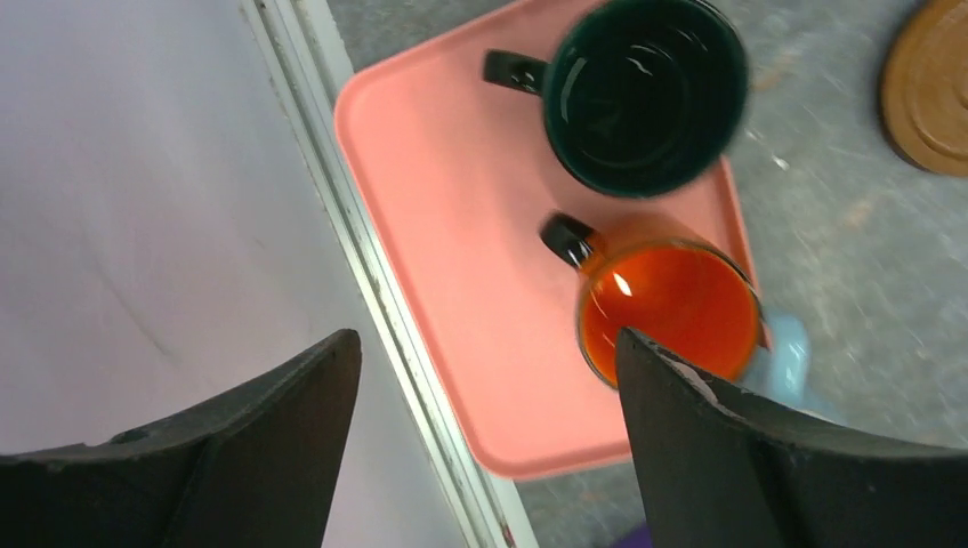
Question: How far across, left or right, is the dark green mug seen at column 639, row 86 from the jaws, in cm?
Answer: Right by 8.5 cm

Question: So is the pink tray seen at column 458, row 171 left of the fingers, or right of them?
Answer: Left

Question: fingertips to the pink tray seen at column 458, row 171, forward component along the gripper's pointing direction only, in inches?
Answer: 6.9 in

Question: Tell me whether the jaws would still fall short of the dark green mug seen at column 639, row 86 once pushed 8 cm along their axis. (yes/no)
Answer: Yes

